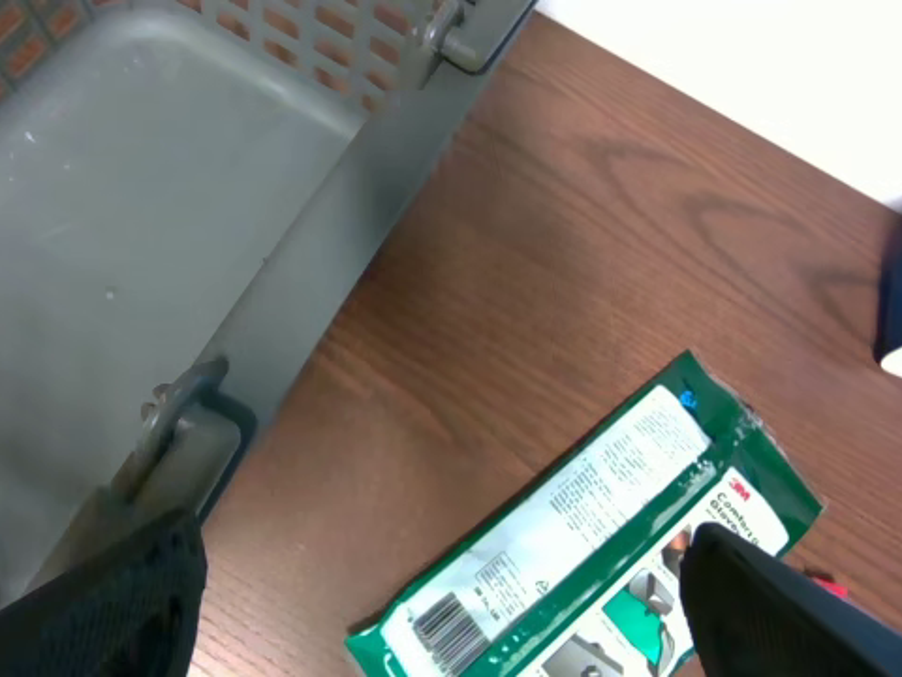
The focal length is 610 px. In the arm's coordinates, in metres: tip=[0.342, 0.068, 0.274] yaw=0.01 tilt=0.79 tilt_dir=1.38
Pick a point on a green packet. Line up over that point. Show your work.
Green packet: pixel (549, 600)
Going straight down, the gripper lands at: (337, 541)
Error right in the picture ≈ 0.124 m
Error up in the picture ≈ -0.032 m
Picture right, in the arm's axes = (cos(yaw), sin(yaw)) = (cos(0.01), sin(0.01)) = (1.000, 0.010)
Picture up, in the arm's axes = (-sin(yaw), cos(yaw)) = (-0.010, 1.000)
Move = error right · picture right + error up · picture up = 0.124 · (1.000, 0.010) + (-0.032) · (-0.010, 1.000) = (0.124, -0.031) m
Goal = tip + move = (0.342, 0.068) + (0.124, -0.031) = (0.466, 0.037) m
Length of the move = √(0.124² + (-0.031)²) = 0.128 m
Lined up to begin with (within 0.02 m)? 0.128 ≥ 0.02, so no
